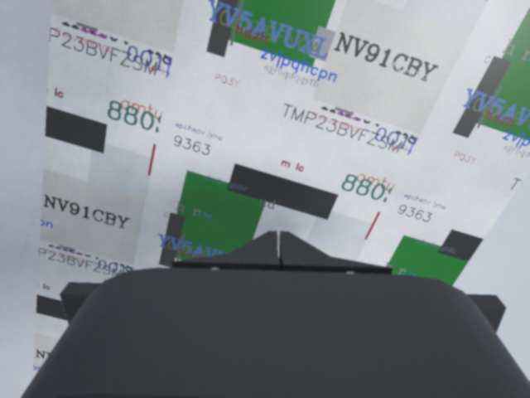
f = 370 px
* **horizontal and vertical TCP correction for the spot at (497, 50):** right by 84 millimetres; up by 65 millimetres
* **the spot at (452, 196) offset left or right of the jaws:** right by 80 millimetres
* **required lateral move for the spot at (491, 123):** right
* **remaining fingertip advance to the spot at (491, 123):** 34 millimetres
* **the sheet of paper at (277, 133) camera distance:** 162 millimetres
